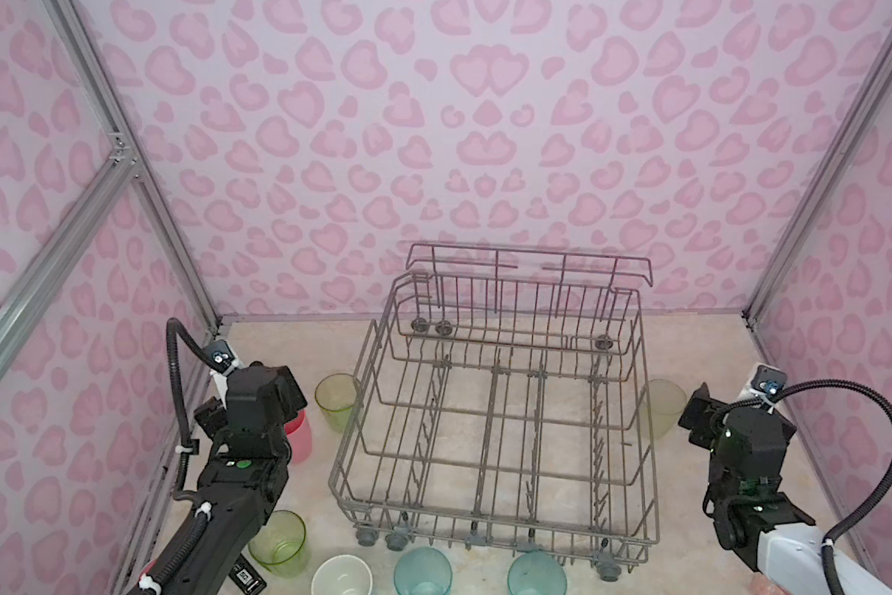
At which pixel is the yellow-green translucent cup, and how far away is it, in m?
(337, 410), 0.980 m
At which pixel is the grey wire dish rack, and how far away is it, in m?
(496, 395), 1.052 m
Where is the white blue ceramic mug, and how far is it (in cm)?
(338, 580), 78.1 cm
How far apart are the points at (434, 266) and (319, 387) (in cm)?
30.4
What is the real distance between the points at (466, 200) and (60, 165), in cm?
63.5
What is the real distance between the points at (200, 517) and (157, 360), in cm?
64.8
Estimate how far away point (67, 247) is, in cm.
77.1
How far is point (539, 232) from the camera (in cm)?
111.0
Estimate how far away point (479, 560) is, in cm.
89.4
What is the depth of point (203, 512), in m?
0.533
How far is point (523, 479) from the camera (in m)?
0.945
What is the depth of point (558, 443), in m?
1.031
